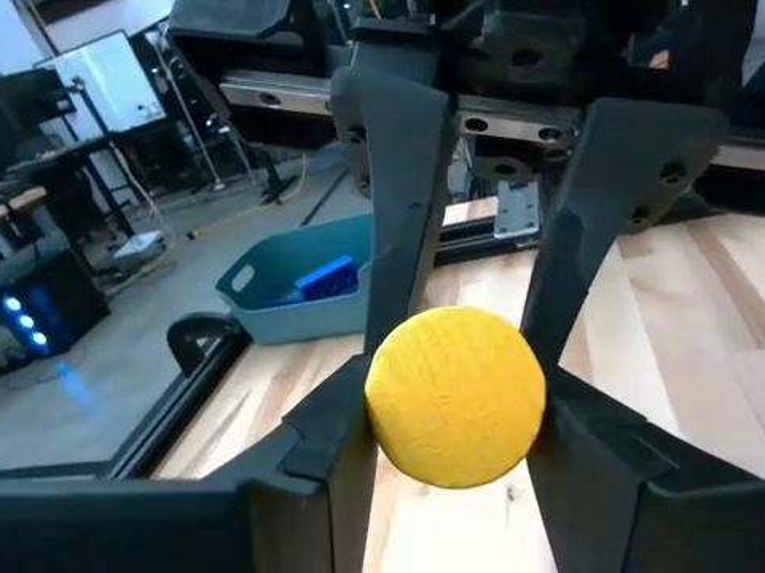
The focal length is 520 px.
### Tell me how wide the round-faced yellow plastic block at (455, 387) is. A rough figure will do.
3 centimetres

